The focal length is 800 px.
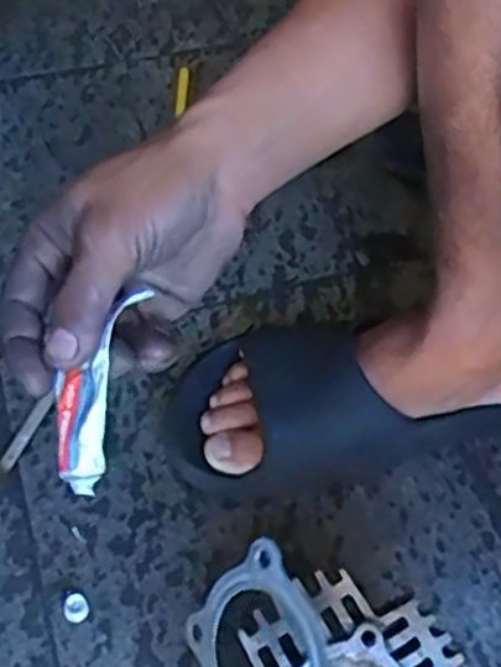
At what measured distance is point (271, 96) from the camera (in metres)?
0.366

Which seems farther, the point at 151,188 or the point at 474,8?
the point at 151,188

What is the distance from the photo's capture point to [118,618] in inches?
19.43

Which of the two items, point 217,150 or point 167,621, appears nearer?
point 217,150

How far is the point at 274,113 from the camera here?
36.7 cm

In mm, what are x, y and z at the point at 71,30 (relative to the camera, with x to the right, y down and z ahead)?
(-177, -301, 754)

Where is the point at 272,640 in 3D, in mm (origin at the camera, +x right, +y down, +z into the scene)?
(11, 157, 433)

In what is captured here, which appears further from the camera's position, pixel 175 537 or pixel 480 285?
pixel 175 537

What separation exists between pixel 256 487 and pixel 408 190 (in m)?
0.303

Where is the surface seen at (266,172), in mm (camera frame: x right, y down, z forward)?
(8, -78, 381)

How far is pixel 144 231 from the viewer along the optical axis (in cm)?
33.5

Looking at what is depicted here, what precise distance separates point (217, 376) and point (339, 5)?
0.280 m

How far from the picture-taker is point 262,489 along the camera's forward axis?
530 mm

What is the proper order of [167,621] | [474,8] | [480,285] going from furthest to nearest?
[167,621] → [480,285] → [474,8]

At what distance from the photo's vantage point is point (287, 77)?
36.9 centimetres

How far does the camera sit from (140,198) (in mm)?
338

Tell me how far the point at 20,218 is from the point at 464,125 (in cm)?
40.2

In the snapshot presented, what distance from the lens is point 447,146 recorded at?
0.373m

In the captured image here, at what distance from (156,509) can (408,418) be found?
0.174 meters

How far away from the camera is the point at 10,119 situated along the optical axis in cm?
68.2

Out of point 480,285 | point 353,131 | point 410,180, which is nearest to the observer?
point 353,131

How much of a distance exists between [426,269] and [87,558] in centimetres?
34.1
